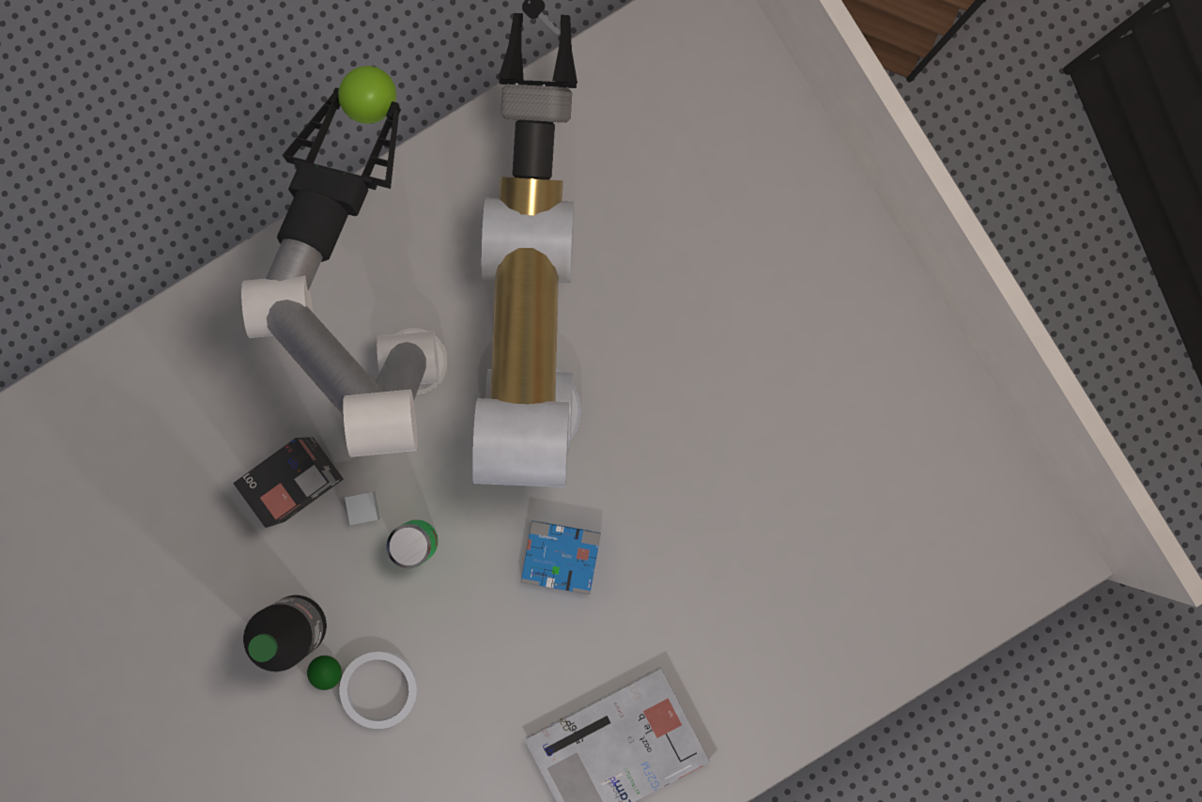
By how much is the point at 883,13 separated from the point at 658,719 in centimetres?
111.5

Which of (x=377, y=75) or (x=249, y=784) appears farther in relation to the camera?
(x=249, y=784)

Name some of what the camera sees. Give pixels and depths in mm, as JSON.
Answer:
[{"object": "key", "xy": [537, 11], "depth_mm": 2706}, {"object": "bottle", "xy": [285, 633], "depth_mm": 2756}]

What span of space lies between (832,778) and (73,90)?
5.094ft

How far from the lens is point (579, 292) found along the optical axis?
9.804ft

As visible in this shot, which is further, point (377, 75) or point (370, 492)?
point (370, 492)

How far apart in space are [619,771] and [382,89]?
89.8 centimetres

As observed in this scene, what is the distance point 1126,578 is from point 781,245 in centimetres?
58.4

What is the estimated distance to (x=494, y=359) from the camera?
2.645 meters

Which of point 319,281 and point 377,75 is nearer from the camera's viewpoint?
point 377,75

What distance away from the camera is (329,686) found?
9.677 feet

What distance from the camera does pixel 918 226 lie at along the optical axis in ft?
9.313

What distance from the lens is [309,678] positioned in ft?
9.683

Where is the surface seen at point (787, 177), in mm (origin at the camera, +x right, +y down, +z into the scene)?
(232, -277, 2989)

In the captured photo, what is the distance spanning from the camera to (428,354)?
111.77 inches

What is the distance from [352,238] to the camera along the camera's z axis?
9.806 feet

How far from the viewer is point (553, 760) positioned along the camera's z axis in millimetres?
2955

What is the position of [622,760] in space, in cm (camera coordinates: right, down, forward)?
(2.6, 44.1, 295.5)
